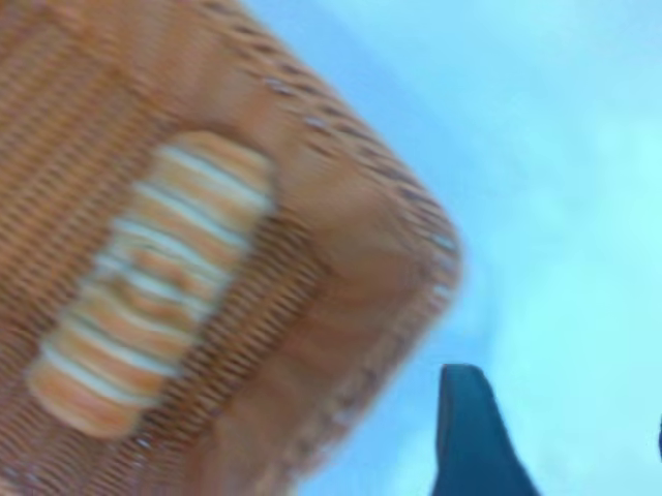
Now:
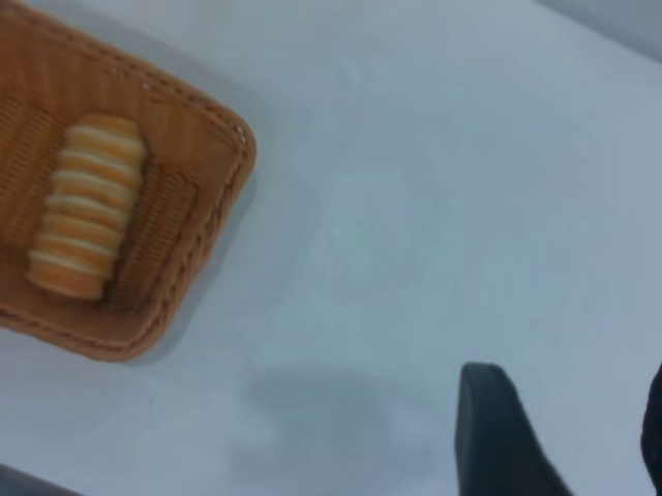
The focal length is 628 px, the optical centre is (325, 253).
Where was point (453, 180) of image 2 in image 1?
out of view
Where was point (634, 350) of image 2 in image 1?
out of view
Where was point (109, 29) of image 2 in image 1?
out of view
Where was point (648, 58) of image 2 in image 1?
out of view
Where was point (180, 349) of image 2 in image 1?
out of view
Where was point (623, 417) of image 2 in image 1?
out of view
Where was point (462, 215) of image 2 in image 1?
out of view
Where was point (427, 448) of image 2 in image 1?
out of view
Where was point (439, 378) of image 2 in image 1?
out of view
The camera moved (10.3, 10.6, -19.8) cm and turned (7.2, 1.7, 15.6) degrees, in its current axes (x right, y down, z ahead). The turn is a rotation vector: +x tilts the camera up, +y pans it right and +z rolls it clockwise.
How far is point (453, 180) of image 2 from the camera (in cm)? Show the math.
Match in image 1: out of view, so can't triangulate
Depth by eye ≈ 58.8 cm
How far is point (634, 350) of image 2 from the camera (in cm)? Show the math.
Match in image 1: out of view, so can't triangulate
Depth by eye ≈ 58.7 cm
